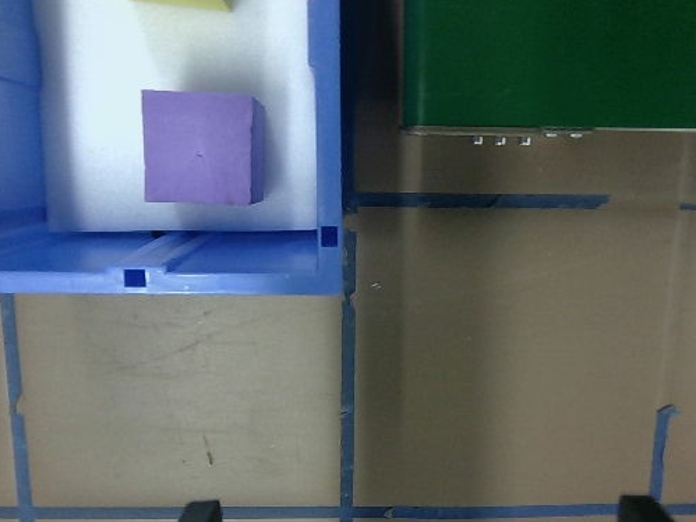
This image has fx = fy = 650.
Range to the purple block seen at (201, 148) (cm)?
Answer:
35.5
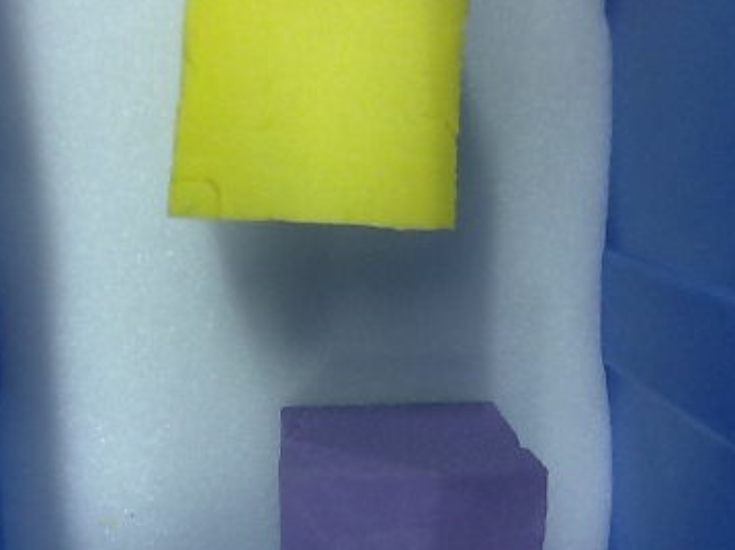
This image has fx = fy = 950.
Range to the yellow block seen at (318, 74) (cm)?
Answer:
19.4
